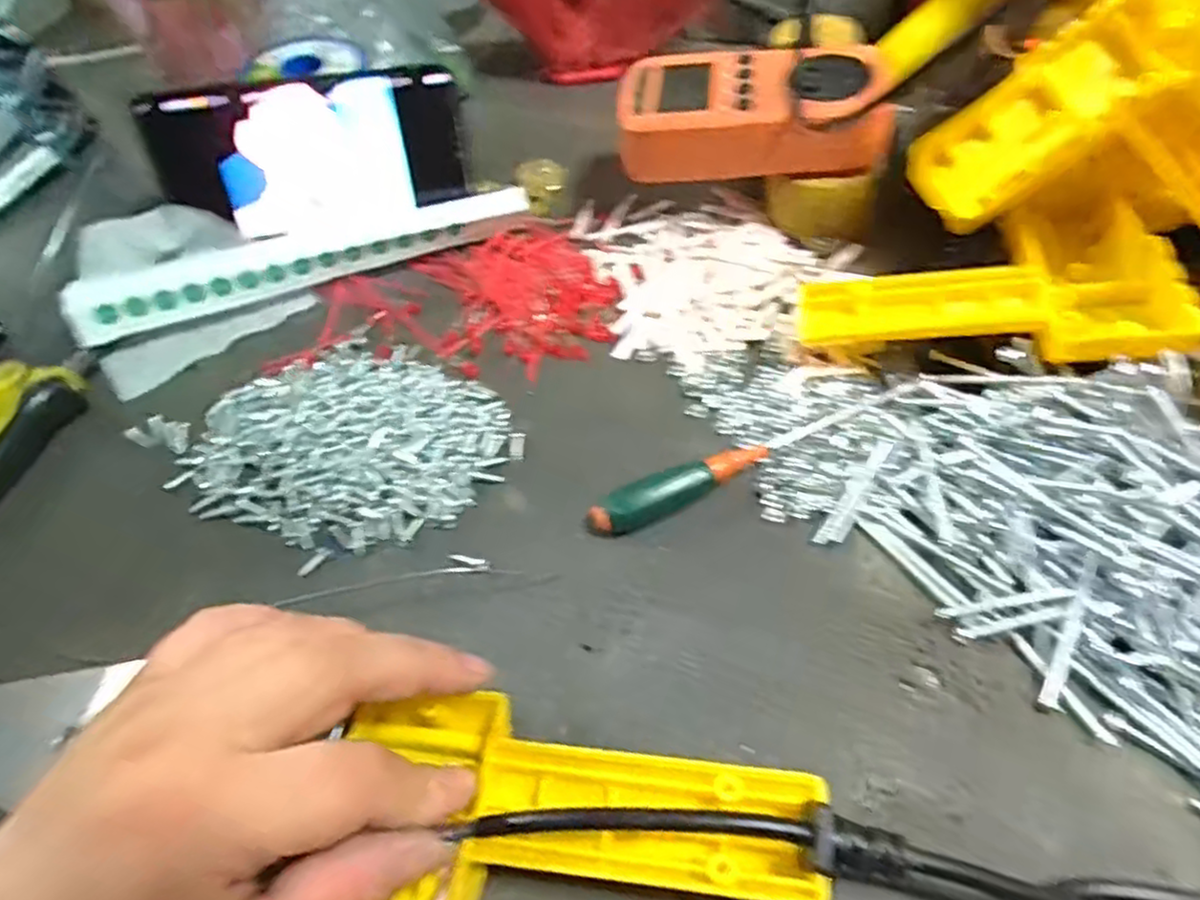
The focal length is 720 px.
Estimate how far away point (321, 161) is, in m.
0.375
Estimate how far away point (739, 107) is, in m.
0.339
